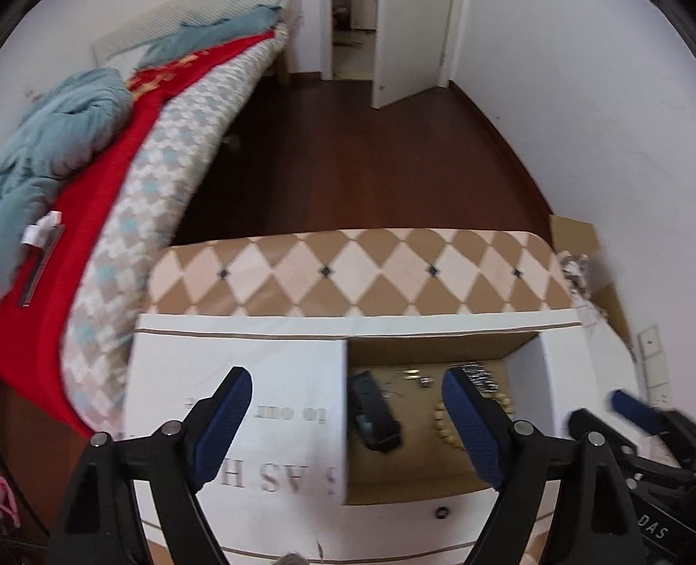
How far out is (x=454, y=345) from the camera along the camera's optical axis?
0.727ft

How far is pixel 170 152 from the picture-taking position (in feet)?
1.453

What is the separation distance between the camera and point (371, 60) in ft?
6.690

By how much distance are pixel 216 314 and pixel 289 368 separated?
0.104 metres

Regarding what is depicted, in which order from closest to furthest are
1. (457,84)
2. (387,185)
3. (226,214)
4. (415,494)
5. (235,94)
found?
(415,494), (235,94), (226,214), (387,185), (457,84)

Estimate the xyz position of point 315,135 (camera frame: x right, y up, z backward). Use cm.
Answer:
(-15.8, 71.9, -124.5)

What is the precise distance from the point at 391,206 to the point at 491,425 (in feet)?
3.251

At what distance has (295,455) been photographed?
0.217 m

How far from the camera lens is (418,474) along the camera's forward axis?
8.21 inches

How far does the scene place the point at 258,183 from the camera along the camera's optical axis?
41.57 inches

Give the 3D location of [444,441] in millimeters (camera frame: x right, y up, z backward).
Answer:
(91, -147, -223)

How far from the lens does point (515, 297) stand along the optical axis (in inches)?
11.89

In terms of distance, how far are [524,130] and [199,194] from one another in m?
1.509

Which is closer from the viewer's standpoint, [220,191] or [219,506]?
[219,506]

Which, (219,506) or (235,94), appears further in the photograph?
(235,94)

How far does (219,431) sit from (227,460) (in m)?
0.194

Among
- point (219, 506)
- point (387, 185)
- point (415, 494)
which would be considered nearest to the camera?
point (415, 494)

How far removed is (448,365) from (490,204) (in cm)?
101.1

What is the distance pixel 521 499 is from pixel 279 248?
32.6 centimetres

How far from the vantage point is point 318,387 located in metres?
0.251

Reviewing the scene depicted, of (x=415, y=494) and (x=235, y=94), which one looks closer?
(x=415, y=494)

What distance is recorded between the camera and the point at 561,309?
0.295m

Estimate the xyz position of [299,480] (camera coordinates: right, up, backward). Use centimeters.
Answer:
(-4.3, -17.7, -20.4)
